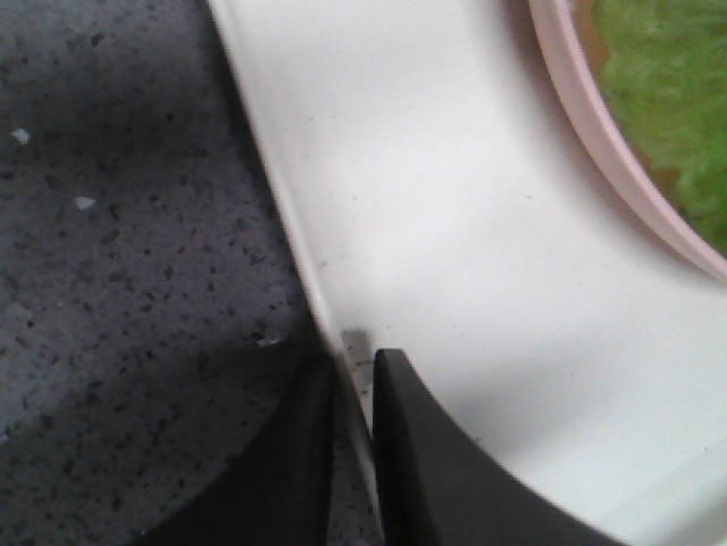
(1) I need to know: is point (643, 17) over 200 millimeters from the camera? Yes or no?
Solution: No
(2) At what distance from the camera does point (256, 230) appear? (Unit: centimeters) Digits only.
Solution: 12.6
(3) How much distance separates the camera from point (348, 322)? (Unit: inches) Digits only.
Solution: 5.2
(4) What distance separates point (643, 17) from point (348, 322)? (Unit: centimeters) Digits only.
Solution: 11.1
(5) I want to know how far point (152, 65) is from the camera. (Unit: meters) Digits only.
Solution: 0.120
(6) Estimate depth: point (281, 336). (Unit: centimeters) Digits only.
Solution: 12.5
